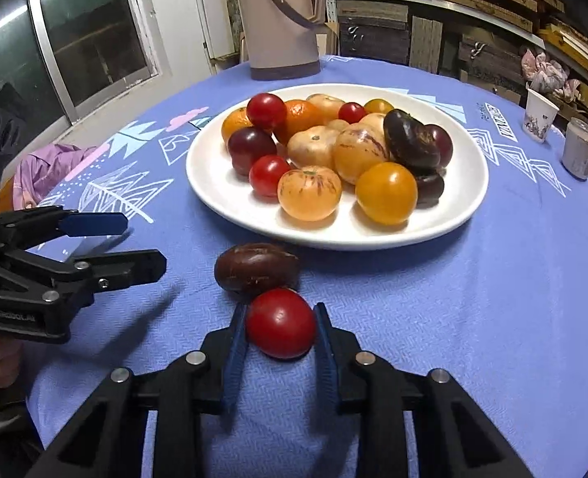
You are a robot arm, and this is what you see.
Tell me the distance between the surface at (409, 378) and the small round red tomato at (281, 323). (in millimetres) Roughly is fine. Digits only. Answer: 56
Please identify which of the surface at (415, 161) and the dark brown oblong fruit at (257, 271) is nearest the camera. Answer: dark brown oblong fruit at (257, 271)
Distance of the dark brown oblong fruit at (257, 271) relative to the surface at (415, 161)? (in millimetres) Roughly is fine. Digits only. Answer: 118
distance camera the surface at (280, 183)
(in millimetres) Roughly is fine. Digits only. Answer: 153
